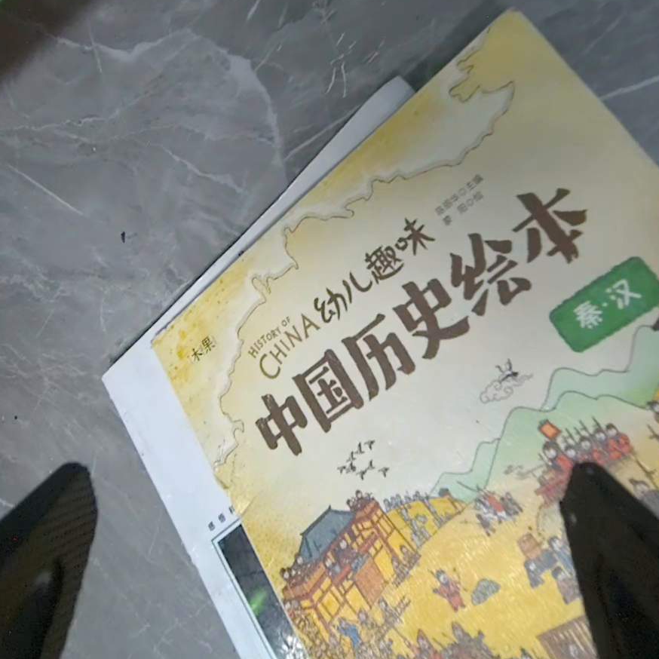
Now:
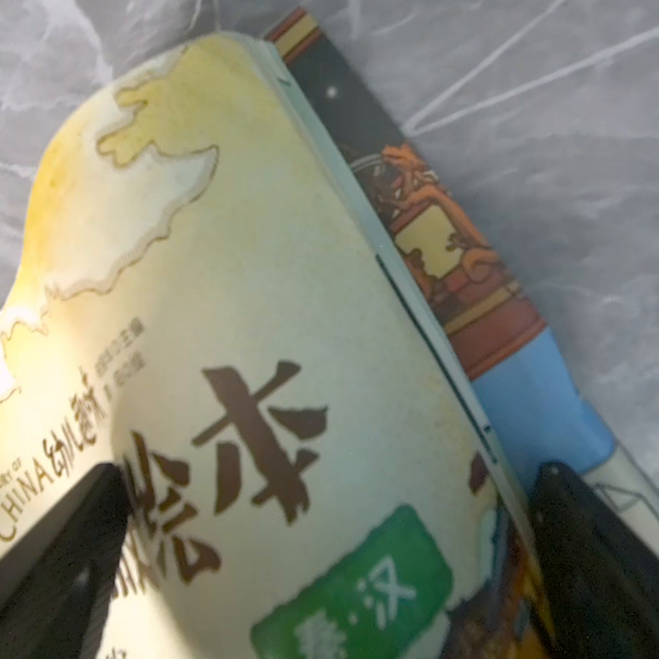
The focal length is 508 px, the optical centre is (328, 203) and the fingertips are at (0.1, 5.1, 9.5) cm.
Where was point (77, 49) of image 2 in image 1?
[255, 103]
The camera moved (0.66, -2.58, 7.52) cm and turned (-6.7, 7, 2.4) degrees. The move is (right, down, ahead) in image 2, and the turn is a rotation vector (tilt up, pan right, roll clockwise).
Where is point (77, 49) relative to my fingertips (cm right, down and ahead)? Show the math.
Match in image 1: (255, 103)
Lens distortion: small
With the camera's turn undone = (255, 103) rotated by (6.7, -7, -2.4) degrees = (181, 41)
Shift in x = 181 − 77 = 104 px
Pixels from centre = 181 − 328 = -147 px
Depth = (focal length × move right − pixels from centre × move ahead) ÷ shift = (508 × 0.66 − (-147) × 7.52) ÷ 104 = (335.28 − (-1105.44)) ÷ 104 = 1440.72 ÷ 104 = 13.9 cm
Right of the camera ≈ -6.8 cm
Down from the camera ≈ -3.9 cm
Offset = (right, down, depth) − fingertips = (-6.8, -3.9, 13.9) − (0.1, 5.1, 9.5) = (-6.9, -9.0, 4.4) cm
Would the fingertips close on that exact spot? no
